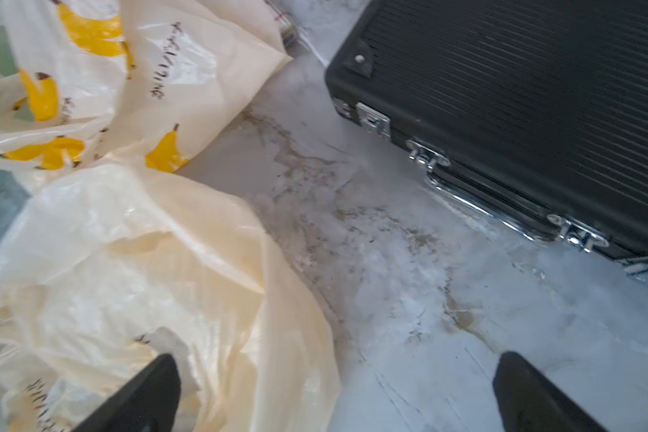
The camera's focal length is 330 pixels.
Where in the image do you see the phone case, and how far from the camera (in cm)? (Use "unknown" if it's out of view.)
unknown
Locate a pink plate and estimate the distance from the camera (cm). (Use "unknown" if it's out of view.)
unknown
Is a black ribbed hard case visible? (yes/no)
yes
